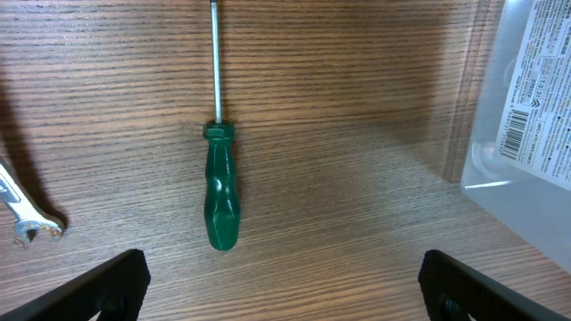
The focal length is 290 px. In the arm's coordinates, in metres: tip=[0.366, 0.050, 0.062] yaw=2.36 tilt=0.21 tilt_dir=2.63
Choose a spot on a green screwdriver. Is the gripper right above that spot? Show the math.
Green screwdriver: at (220, 201)
Going straight down, the gripper lands at: (257, 169)
Error right in the picture: about -0.021 m
Error up in the picture: about -0.009 m
Picture right, in the arm's axes = (cos(yaw), sin(yaw)) = (cos(2.36), sin(2.36)) = (-0.710, 0.704)
Picture up, in the arm's axes = (-sin(yaw), cos(yaw)) = (-0.704, -0.710)
Move = error right * picture right + error up * picture up = -0.021 * (-0.710, 0.704) + (-0.009) * (-0.704, -0.710) = (0.021, -0.008) m
Goal = tip + move = (0.366, 0.050) + (0.021, -0.008) = (0.387, 0.042) m
Length of the move = sqrt(0.021^2 + (-0.008)^2) = 0.022 m
Lined up (within 0.02 m)? 0.022 >= 0.02, so no
